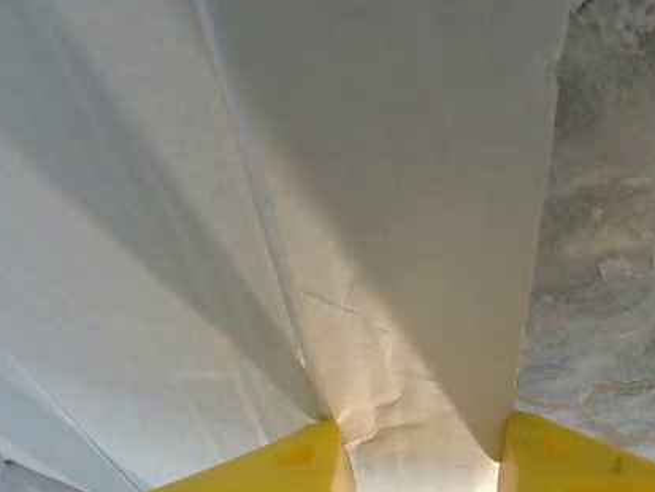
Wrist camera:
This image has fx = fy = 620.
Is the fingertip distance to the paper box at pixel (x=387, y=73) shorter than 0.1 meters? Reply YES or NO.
YES.
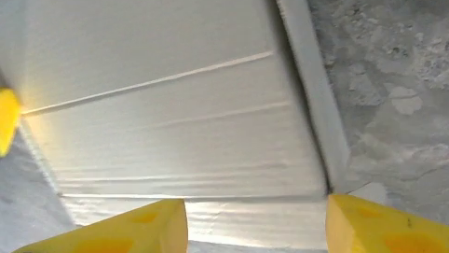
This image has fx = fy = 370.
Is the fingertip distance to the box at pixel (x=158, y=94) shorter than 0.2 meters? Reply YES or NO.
YES.
